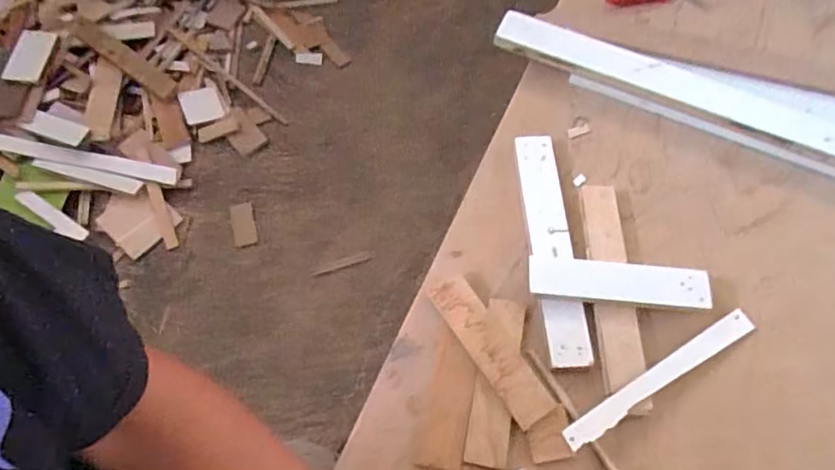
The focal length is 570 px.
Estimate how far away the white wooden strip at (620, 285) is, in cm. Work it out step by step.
Endpoints: (528, 275), (711, 290)
Physical size ≈ 20.2 cm
Size in pixels = sqrt((711 - 528)^2 + (290 - 275)^2) = 184 px
Depth = focal length * physical size / size in pixels = 570 * 20.2 / 184 = 62.6 cm
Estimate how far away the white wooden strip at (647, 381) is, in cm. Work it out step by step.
Endpoints: (566, 443), (747, 317)
Physical size ≈ 23.1 cm
Size in pixels = sqrt((747 - 566)^2 + (443 - 317)^2) = 221 px
Depth = focal length * physical size / size in pixels = 570 * 23.1 / 221 = 59.6 cm
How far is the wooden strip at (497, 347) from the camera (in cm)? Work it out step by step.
Endpoints: (442, 282), (540, 418)
Physical size ≈ 18.2 cm
Size in pixels = sqrt((540 - 442)^2 + (418 - 282)^2) = 168 px
Depth = focal length * physical size / size in pixels = 570 * 18.2 / 168 = 61.8 cm
